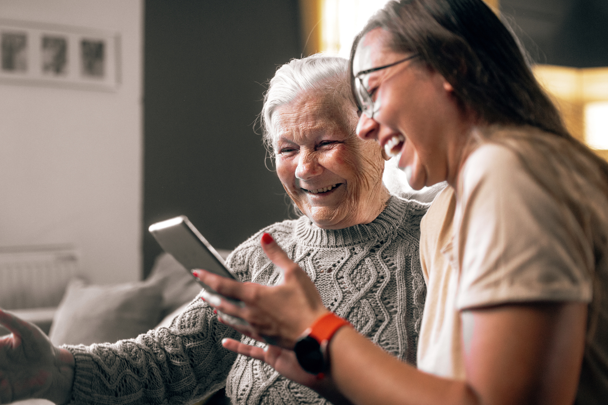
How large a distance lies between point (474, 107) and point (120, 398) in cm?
83

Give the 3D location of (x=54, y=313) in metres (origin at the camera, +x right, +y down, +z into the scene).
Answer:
(-1.11, 0.49, 2.66)

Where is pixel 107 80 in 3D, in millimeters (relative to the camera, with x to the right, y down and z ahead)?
(-1223, -764, 3702)

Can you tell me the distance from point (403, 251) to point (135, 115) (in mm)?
2981

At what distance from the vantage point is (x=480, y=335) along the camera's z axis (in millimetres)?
636

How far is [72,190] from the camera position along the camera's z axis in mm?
3622

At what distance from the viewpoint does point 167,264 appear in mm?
2750

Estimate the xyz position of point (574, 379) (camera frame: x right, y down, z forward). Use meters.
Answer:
(0.27, 0.18, 0.65)

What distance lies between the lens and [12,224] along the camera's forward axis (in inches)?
135

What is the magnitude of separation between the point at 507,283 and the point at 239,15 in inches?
155

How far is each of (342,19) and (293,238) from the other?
3602 millimetres

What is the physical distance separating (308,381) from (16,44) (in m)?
3.30

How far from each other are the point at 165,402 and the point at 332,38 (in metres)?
3.70

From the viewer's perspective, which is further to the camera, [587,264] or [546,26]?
[546,26]

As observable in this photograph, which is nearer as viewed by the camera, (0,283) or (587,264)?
(587,264)

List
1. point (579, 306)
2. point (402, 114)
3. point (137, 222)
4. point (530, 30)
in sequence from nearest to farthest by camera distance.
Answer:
point (579, 306), point (402, 114), point (137, 222), point (530, 30)

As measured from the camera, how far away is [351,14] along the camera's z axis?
4635 mm

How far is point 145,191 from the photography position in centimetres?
393

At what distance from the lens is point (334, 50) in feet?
14.9

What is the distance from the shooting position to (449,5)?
0.79 metres

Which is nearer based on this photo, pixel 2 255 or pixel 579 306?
pixel 579 306

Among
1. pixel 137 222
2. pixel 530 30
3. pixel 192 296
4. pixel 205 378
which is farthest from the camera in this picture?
pixel 530 30

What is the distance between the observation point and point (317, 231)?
130cm
